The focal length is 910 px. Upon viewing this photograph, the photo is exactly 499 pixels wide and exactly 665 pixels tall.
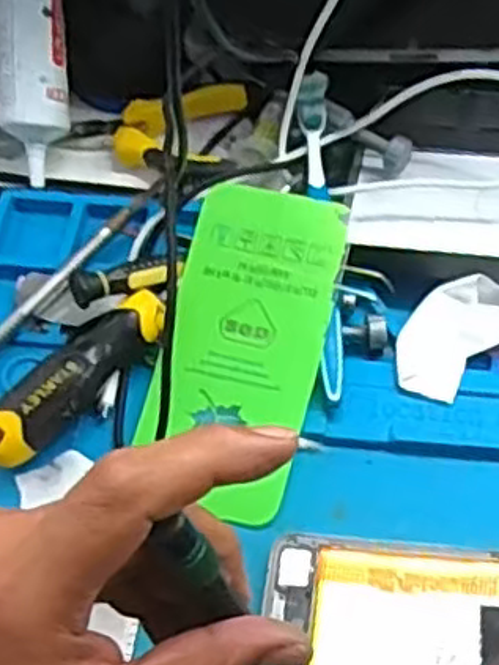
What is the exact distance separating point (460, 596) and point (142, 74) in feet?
1.115

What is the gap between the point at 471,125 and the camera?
505mm

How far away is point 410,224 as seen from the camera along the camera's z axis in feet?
1.573

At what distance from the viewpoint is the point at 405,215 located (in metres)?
0.486

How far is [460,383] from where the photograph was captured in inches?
16.57

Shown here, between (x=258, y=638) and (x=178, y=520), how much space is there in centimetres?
5.3

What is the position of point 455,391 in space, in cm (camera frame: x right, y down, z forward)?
(9.6, 2.7, 41.7)

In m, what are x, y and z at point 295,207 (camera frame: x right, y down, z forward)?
(0.022, -0.058, 0.444)

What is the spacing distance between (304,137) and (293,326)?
116 mm

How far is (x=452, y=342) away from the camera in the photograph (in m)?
0.431

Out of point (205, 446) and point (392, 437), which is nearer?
point (205, 446)

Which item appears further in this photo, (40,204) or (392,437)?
(40,204)

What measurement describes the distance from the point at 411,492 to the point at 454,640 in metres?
0.077

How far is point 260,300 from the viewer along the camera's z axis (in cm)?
43.4

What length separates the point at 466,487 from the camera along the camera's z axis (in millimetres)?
402

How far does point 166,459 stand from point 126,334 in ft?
0.647

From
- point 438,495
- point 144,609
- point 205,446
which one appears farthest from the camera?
point 438,495

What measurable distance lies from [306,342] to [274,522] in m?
0.084

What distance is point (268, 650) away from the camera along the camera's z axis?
0.281 m

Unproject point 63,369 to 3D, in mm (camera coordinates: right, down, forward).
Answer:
(-82, 18, 417)

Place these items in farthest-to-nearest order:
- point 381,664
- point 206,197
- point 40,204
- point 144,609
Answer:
point 40,204
point 206,197
point 381,664
point 144,609

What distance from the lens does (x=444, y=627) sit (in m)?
0.350

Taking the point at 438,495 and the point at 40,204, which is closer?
the point at 438,495
